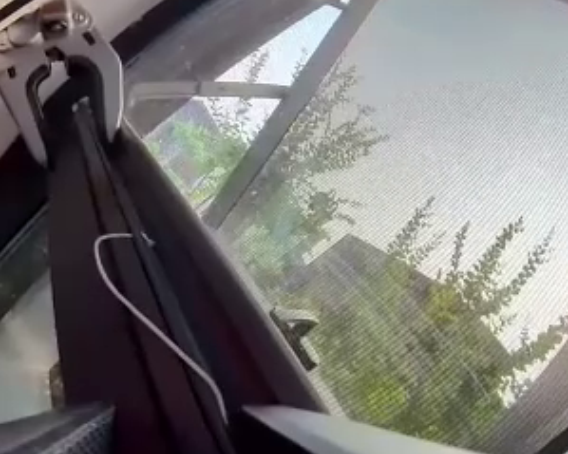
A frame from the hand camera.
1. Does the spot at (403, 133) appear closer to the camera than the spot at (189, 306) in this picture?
No
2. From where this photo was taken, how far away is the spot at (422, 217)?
0.438 m
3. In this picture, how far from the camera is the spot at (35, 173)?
0.373 m
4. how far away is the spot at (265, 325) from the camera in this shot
0.108 m
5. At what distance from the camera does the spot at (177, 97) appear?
0.470 m
